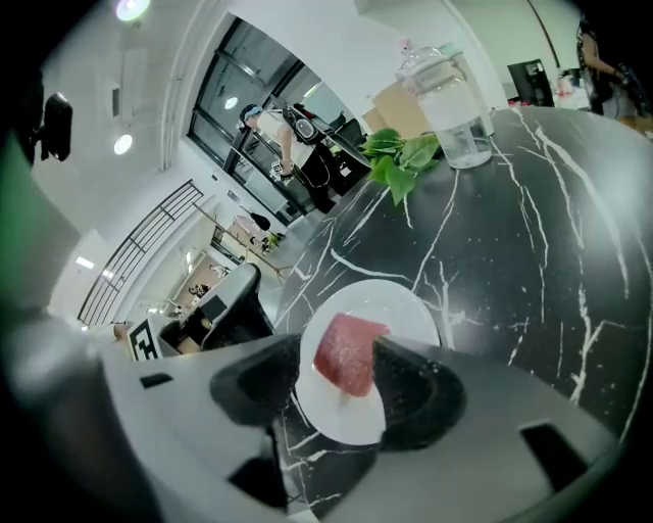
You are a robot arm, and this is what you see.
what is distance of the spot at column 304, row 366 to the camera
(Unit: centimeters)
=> 15.7 cm
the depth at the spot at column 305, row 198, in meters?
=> 3.981 m
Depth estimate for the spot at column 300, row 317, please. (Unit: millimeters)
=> 241 mm
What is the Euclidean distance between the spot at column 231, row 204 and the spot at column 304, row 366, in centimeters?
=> 554.4 cm
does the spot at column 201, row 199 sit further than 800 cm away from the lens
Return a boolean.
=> false
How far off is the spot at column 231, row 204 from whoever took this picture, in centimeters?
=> 429.2 cm
